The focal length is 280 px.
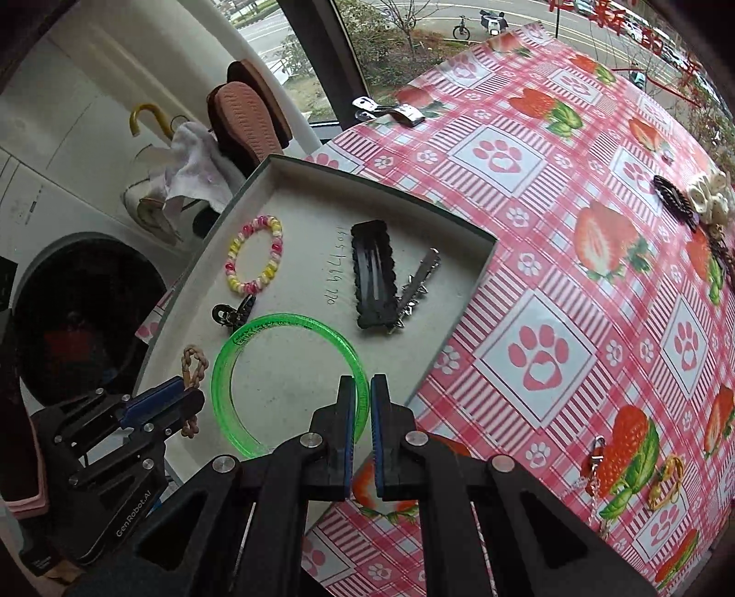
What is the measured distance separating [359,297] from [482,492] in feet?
0.495

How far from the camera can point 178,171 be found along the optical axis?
36.9cm

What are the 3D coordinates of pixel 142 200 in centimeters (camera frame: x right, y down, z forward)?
(-44.7, -23.5, 42.1)

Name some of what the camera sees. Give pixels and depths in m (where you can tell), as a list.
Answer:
- yellow cord ring (665, 477)
- clear chain (594, 458)
- spiked silver clip (415, 287): 0.188 m
- green bangle (256, 327)
- black snap clip (372, 275): 0.197 m

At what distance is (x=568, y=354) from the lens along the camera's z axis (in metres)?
0.160

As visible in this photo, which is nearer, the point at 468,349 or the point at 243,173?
the point at 468,349

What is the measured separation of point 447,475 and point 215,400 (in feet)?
0.389

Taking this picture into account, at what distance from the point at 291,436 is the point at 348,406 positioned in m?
0.123

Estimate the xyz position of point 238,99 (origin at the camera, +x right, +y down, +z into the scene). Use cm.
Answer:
(-19.7, -34.8, 32.9)

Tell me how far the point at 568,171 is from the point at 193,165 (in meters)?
0.532

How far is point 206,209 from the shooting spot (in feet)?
2.245

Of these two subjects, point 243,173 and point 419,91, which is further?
point 243,173

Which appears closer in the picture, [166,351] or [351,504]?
[351,504]

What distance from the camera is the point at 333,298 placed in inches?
8.24

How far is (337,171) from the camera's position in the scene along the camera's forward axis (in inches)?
8.16

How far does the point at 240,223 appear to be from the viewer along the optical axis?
24.7 cm

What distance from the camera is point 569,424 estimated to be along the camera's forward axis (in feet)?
0.487

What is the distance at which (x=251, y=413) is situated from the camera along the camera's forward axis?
0.676 feet
